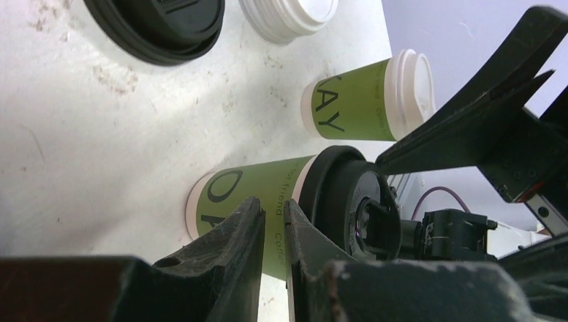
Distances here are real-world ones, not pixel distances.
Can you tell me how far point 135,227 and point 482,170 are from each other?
233mm

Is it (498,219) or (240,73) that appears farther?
(498,219)

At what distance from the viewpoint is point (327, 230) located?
0.149m

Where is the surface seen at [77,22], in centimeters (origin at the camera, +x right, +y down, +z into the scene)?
(-11.1, -7.5, 17.0)

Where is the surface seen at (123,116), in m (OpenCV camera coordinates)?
(-0.096, -0.026, 0.189)

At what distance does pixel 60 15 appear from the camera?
0.164 m

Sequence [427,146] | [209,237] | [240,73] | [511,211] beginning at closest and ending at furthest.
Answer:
1. [209,237]
2. [427,146]
3. [240,73]
4. [511,211]

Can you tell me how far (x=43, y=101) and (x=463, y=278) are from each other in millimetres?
191

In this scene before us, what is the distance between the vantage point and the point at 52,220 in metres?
0.158

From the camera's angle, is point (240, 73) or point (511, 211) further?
point (511, 211)

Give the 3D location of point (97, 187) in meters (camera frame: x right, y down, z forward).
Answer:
(-0.105, 0.015, 0.176)

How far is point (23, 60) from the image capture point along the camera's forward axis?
0.151 metres

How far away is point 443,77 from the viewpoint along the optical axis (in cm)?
62.3

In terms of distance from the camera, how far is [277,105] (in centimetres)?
31.0

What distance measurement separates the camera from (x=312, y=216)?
0.482 ft

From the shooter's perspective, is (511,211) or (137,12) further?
(511,211)

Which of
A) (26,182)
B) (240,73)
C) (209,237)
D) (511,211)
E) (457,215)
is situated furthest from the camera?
(511,211)

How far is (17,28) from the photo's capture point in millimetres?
150

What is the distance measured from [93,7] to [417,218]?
67.6 centimetres

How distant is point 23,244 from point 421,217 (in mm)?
705

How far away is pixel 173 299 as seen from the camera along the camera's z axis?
45mm

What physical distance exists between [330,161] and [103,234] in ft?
0.440

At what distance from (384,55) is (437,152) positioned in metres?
0.404
